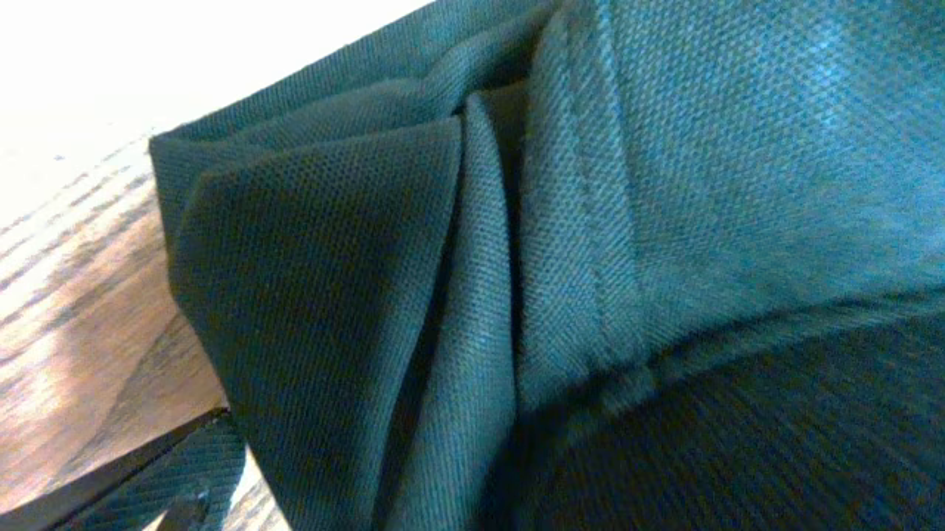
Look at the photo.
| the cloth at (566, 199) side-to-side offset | Right 1.4 centimeters. |
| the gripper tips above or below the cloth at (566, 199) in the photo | Below. |
